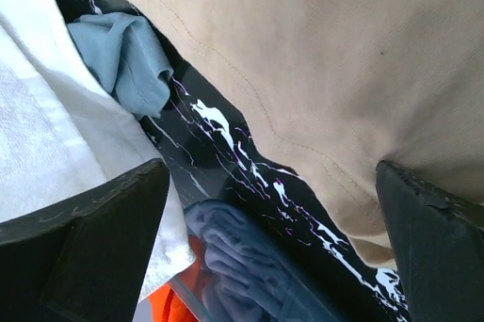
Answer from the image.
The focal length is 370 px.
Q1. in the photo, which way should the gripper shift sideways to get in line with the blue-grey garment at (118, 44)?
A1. Left.

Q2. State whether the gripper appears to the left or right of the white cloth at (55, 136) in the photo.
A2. Right.

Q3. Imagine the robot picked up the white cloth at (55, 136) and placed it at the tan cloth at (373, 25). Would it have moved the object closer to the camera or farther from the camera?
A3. Closer.

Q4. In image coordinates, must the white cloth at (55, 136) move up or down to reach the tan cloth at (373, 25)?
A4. Up.

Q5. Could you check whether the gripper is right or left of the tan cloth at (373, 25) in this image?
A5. Left.

